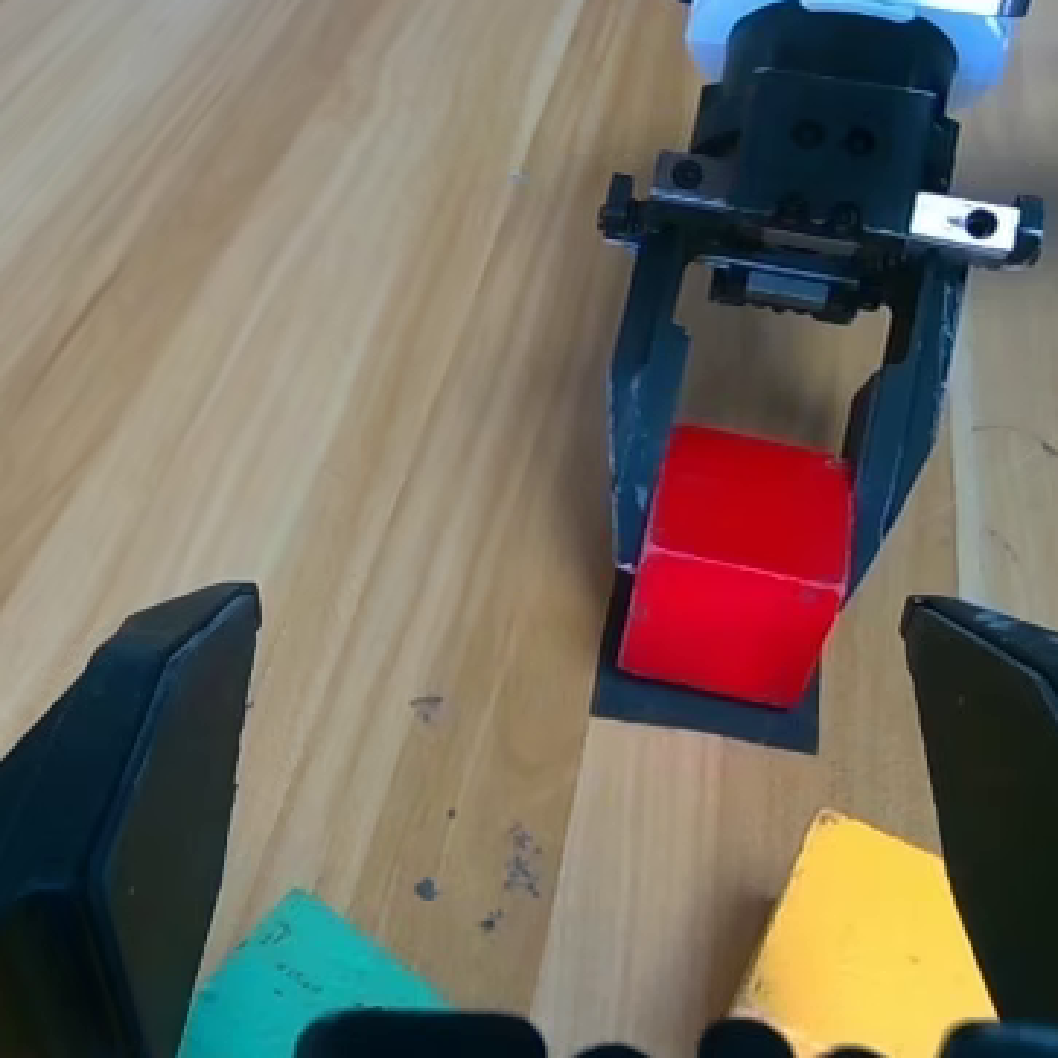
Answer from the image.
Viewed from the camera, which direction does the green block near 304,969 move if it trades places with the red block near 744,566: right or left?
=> right
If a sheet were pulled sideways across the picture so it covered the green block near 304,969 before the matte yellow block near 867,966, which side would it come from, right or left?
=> left
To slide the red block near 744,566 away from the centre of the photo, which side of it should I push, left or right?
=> left
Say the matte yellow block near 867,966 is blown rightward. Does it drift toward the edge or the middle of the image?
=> the edge
